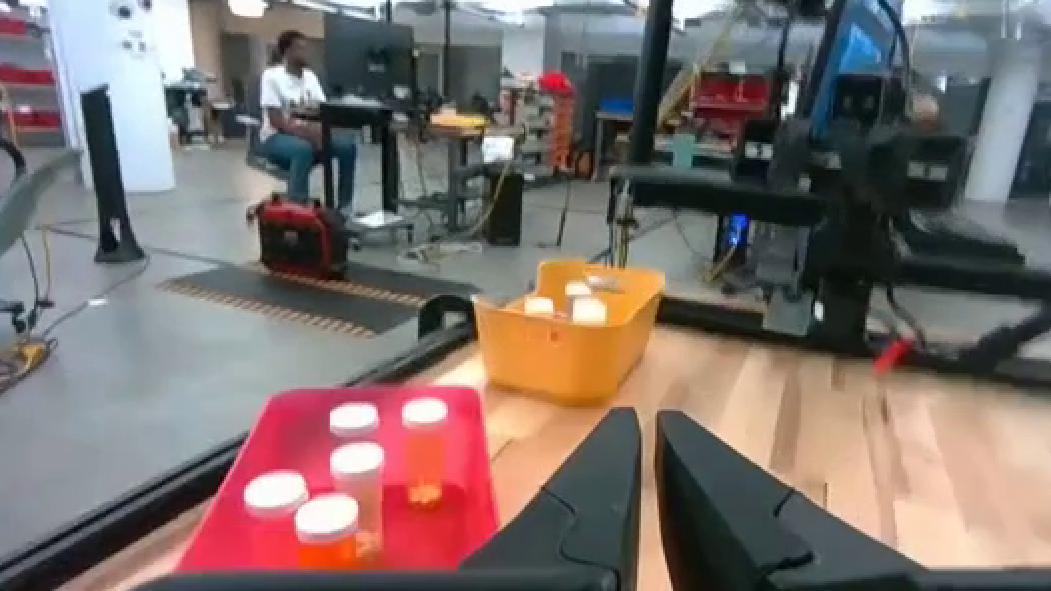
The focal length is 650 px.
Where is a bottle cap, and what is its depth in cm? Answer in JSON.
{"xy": [352, 420], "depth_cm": 38.8}
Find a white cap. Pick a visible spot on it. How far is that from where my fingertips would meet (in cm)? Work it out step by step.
Where the fingertips would meet: pixel (651, 436), depth ≈ 11.0 cm
White cap: pixel (276, 496), depth ≈ 30.4 cm
Forward = object depth - fingertip depth = 30.4 - 11.0 = 19.4 cm
Right of the fingertips ≈ -15.9 cm
Down from the fingertips ≈ 6.3 cm
Total distance = sqrt(forward^2 + right^2 + down^2) = sqrt(19.4^2 + (-15.9)^2 + 6.3^2) = 25.9 cm
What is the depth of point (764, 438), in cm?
54.6
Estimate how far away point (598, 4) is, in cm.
403.6
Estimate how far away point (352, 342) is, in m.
2.39
